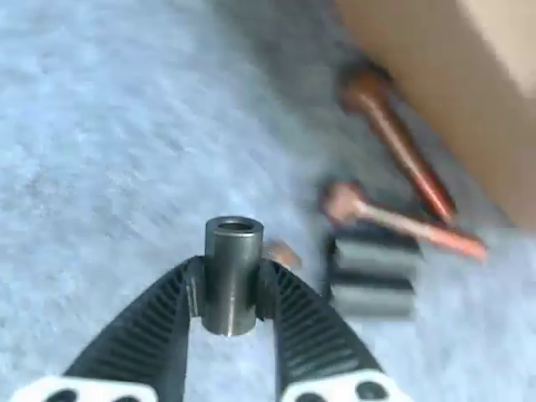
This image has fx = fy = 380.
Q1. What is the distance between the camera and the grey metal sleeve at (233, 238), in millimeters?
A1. 111 mm.

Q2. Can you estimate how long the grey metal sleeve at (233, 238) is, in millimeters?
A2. 36 mm.

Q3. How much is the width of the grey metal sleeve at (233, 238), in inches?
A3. 0.6 in.

